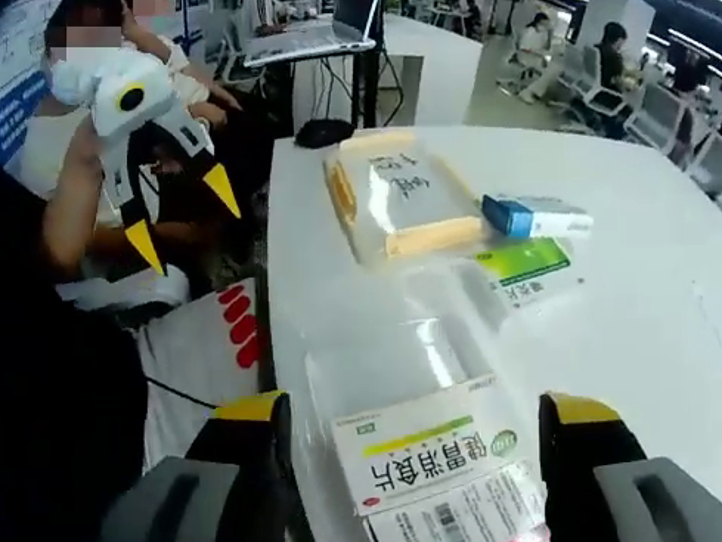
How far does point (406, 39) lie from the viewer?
1455mm

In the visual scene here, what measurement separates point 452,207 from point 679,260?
1.456 feet

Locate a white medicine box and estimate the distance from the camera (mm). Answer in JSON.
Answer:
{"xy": [427, 458], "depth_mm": 158}

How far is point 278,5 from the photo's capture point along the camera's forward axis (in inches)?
60.24

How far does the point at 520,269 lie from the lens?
29.0 centimetres

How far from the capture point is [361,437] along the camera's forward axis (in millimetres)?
169

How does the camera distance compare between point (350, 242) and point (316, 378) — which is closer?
point (316, 378)

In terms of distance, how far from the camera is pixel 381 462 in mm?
158

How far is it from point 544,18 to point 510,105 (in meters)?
1.536

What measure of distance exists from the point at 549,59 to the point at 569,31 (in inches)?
50.00

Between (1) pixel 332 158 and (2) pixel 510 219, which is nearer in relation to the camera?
(2) pixel 510 219

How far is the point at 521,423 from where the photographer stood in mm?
167

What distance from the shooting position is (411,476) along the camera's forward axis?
0.499ft

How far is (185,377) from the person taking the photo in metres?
0.345

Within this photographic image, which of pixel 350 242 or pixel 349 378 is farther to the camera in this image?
pixel 350 242

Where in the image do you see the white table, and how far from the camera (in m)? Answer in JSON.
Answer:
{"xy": [676, 328], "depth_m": 0.252}

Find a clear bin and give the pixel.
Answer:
[383, 344]

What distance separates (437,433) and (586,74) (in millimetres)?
3310

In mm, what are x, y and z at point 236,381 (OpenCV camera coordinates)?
(-166, 143, 371)

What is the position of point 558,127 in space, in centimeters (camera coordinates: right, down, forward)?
(200.0, -150.1, 252.0)
